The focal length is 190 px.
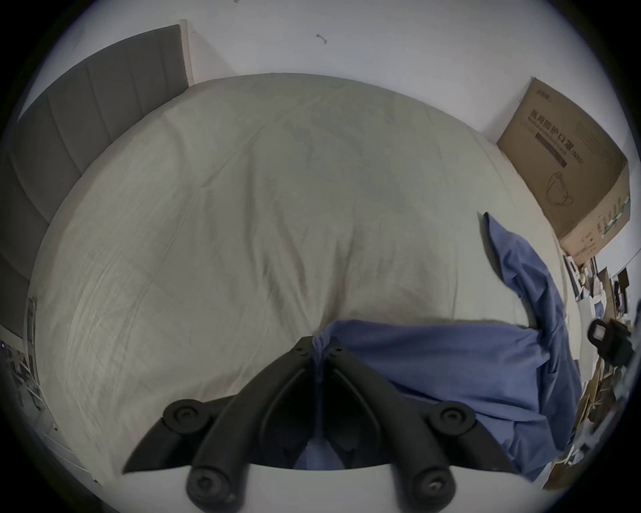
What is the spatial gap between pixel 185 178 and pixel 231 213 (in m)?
0.093

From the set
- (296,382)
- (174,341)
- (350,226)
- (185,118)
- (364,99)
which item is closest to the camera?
(296,382)

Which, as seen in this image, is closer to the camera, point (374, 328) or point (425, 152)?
point (374, 328)

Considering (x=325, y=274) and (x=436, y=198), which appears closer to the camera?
(x=325, y=274)

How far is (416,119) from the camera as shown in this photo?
35.5cm

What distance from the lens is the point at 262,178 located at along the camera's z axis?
17.6cm

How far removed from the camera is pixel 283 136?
0.723 ft

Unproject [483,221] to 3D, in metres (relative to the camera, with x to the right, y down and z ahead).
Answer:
(0.229, -0.050, 0.200)

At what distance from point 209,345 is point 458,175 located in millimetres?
389

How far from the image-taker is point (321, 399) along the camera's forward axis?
0.279ft

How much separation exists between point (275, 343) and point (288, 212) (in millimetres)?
105

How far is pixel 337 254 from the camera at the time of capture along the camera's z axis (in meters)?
0.145

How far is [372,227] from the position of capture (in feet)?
0.535

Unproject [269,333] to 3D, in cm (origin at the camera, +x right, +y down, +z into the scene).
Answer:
(-3.3, 4.9, 11.3)

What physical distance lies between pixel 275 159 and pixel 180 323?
0.612 feet

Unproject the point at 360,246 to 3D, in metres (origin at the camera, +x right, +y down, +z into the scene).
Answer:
(0.032, -0.009, 0.152)

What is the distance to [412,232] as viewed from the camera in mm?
167

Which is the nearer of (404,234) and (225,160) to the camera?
(404,234)

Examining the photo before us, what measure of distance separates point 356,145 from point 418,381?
0.274 m

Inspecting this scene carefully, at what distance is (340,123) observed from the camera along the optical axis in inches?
10.26

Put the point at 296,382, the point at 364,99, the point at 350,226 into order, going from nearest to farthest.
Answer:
the point at 296,382
the point at 350,226
the point at 364,99

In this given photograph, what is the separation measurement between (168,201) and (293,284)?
0.534ft

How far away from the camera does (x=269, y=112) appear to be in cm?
26.3
